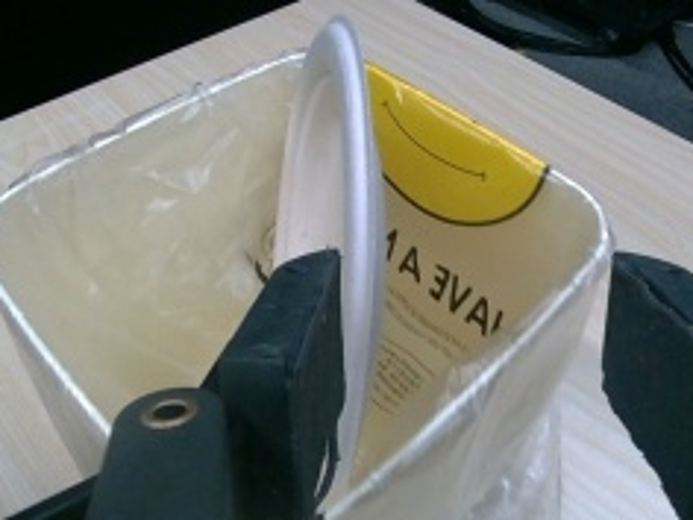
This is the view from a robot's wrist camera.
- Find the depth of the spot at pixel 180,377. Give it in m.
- 0.29 m
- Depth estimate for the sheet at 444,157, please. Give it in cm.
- 24 cm
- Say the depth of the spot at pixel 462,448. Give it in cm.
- 17 cm
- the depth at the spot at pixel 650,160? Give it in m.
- 0.43 m
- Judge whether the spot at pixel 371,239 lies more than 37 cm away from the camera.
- No
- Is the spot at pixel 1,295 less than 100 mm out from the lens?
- No
